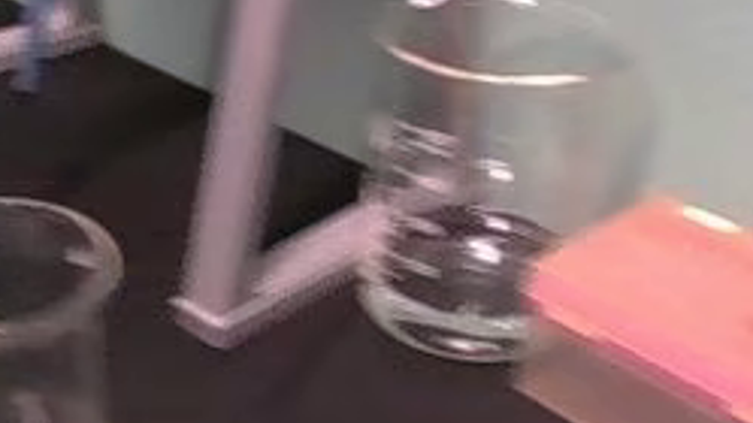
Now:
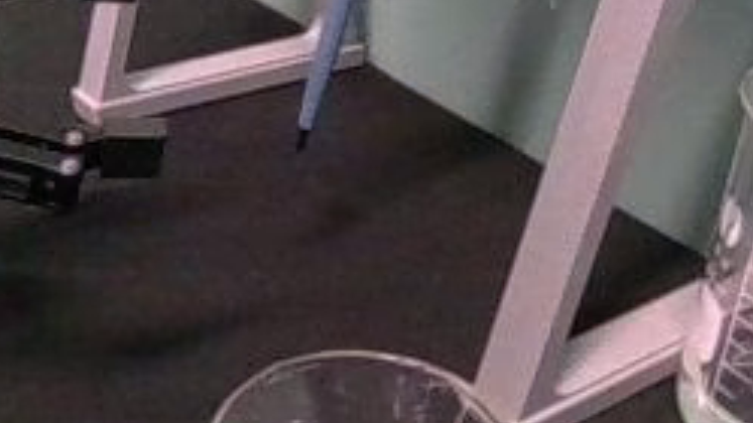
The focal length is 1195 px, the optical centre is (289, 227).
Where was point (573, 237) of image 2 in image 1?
[247, 153]
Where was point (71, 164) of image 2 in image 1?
out of view
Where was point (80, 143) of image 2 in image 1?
out of view
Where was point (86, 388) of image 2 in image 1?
out of view
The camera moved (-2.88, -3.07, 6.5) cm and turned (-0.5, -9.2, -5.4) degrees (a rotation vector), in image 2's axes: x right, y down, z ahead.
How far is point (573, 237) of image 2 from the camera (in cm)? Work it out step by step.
Same point in image 1: (247, 153)
Lens distortion: small
Without the rotation = (247, 153) rotated by (0.5, 9.2, 5.4) degrees = (447, 147)
Disparity in x = 447 − 573 = -126 px
Pixels from centre = 447 − 289 = 158 px
Depth = (focal length × move right − pixels from centre × move ahead) / disparity = (1195 × (-2.88) − 158 × 6.5) / (-126) = (-3441.6 − 1027) / (-126) = -4468.6 / (-126) = 35.5 cm
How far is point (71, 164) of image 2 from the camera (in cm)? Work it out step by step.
Same point in image 1: out of view, so can't triangulate
Depth ≈ 32.7 cm
